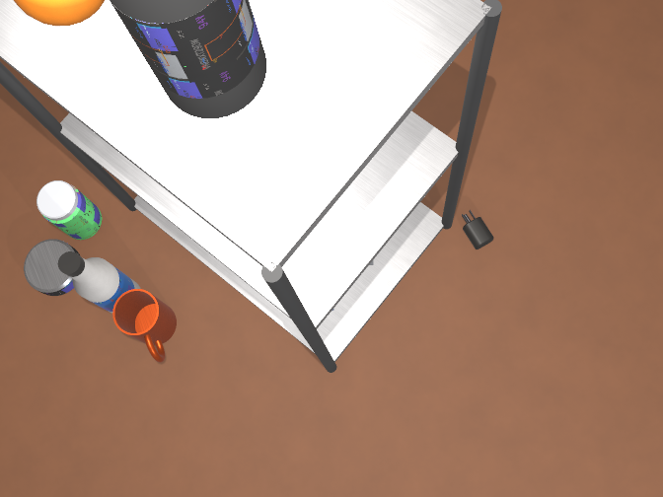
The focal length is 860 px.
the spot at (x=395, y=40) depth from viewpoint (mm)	701
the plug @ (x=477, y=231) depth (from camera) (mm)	1284
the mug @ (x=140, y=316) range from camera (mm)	1311
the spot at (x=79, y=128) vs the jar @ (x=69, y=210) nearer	spot at (x=79, y=128)
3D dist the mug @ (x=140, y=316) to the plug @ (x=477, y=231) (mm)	523
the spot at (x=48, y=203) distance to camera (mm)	1244
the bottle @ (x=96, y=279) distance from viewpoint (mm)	1156
